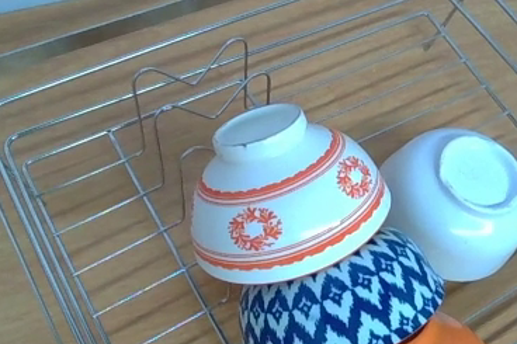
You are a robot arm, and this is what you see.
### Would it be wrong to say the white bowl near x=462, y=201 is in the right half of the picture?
no

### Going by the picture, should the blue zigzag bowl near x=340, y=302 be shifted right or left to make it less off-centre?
left

